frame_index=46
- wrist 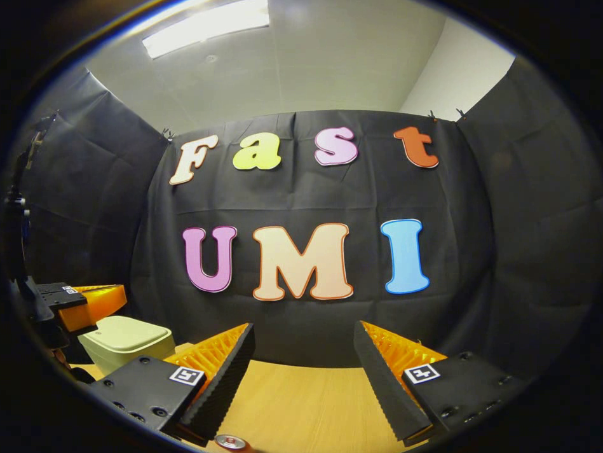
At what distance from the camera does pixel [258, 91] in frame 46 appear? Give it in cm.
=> 181.1 centimeters
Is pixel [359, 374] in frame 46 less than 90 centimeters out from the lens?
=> yes
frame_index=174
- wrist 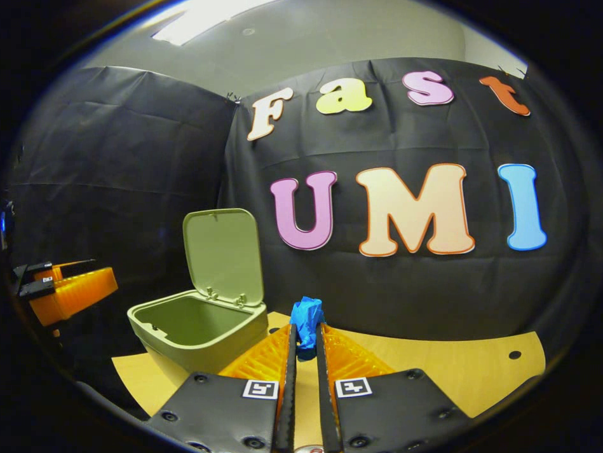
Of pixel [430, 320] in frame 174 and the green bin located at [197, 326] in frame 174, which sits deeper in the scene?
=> pixel [430, 320] in frame 174
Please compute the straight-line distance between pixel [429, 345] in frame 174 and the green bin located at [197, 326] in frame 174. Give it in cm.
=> 70.4 centimeters
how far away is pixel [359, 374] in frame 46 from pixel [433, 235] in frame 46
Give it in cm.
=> 67.7 centimeters
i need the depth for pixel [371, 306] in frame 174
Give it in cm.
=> 61.4 centimeters
